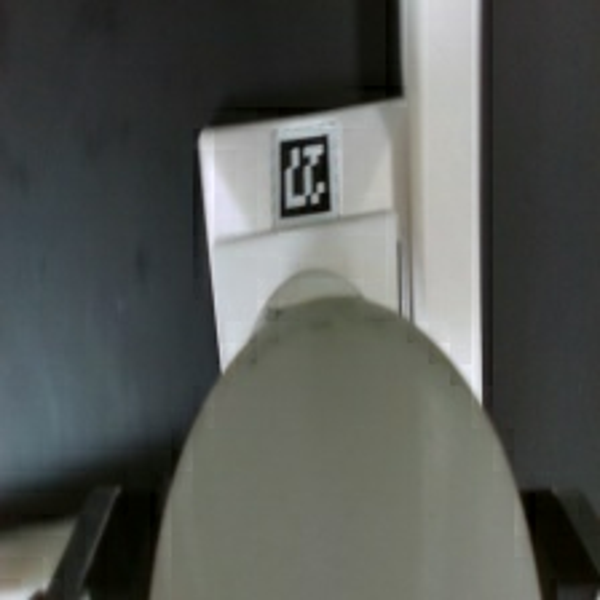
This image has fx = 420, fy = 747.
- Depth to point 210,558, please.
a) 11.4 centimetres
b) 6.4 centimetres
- b
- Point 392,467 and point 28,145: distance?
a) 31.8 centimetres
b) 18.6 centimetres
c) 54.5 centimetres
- b
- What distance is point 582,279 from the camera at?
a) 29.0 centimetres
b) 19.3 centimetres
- b
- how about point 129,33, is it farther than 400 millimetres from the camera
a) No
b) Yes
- a
